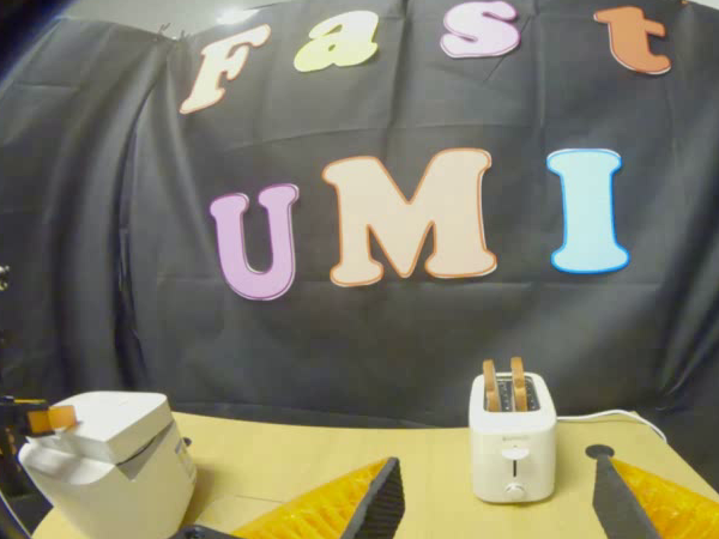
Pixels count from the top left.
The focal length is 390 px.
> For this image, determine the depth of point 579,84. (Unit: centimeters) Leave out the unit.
66.5
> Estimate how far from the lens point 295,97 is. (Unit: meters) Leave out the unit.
0.887
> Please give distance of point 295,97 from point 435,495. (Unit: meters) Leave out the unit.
1.002
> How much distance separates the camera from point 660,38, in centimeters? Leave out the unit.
57.2
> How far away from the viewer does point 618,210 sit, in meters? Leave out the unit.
0.649
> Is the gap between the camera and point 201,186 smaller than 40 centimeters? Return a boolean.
False
